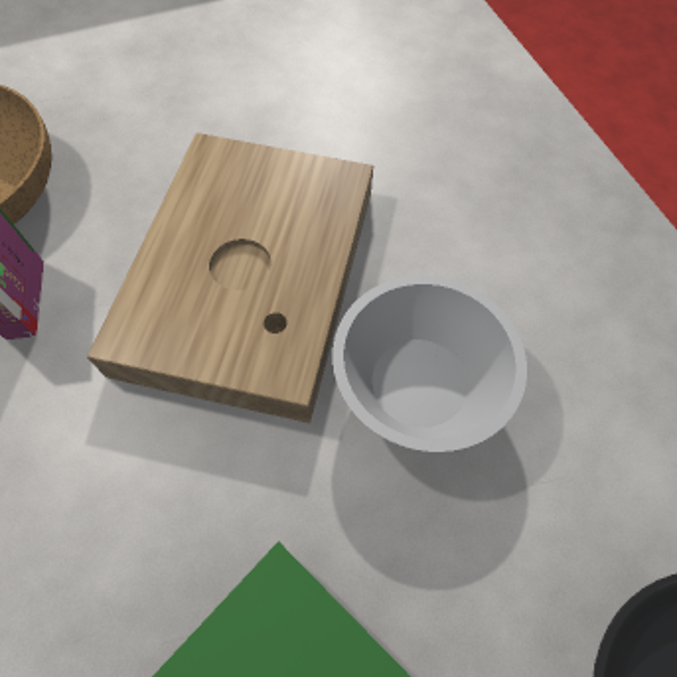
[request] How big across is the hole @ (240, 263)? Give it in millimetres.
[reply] 30
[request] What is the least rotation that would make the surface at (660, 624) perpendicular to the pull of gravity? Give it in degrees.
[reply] 0
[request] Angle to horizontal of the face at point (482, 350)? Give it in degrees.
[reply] 61
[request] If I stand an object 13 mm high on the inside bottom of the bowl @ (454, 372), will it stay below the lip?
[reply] Yes
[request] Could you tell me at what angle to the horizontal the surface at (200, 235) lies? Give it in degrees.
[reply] 0
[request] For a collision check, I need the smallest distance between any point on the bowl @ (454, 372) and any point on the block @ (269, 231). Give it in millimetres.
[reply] 7
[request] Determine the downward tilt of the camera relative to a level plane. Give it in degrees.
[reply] 62
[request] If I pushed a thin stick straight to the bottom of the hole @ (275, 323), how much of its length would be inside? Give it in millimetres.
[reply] 15
